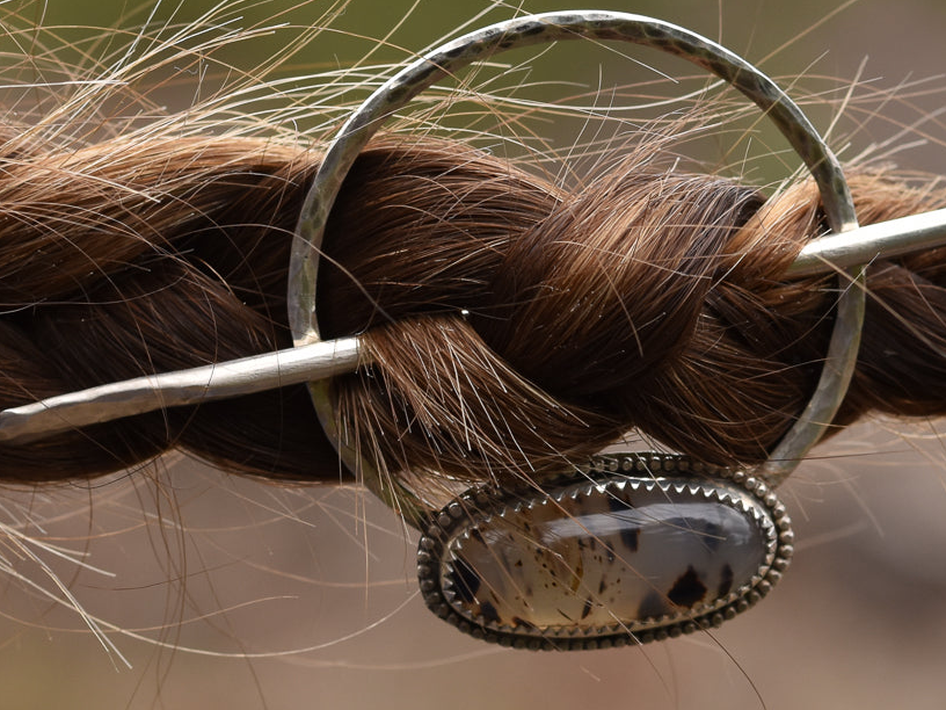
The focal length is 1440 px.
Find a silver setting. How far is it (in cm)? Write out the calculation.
Location: (577, 488)
Endpoints: (417, 576), (790, 523)
Apparent size = √((790 − 417)² + (576 − 523)²) = 377 px
Actual size ≈ 3.1 cm
Distance from the camera = focal length × actual size / apparent size = 1440 × 3.1 / 377 = 11.8 cm
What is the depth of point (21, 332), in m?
0.116
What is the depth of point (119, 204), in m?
0.115
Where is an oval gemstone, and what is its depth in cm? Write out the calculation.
Location: (609, 556)
Endpoints: (442, 579), (776, 535)
Apparent size = √((776 − 442)² + (579 − 535)²) = 337 px
Actual size ≈ 2.8 cm
Distance from the camera = focal length × actual size / apparent size = 1440 × 2.8 / 337 = 12.0 cm
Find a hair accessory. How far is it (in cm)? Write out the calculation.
Location: (599, 504)
Endpoints: (548, 16), (613, 643)
Apparent size = √((613 − 548)² + (643 − 16)²) = 630 px
Actual size ≈ 5.2 cm
Distance from the camera = focal length × actual size / apparent size = 1440 × 5.2 / 630 = 11.9 cm
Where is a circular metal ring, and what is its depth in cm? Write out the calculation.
Location: (558, 34)
Endpoints: (312, 187), (854, 215)
Apparent size = √((854 − 312)² + (215 − 187)²) = 543 px
Actual size ≈ 4.3 cm
Distance from the camera = focal length × actual size / apparent size = 1440 × 4.3 / 543 = 11.4 cm
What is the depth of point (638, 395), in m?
0.119
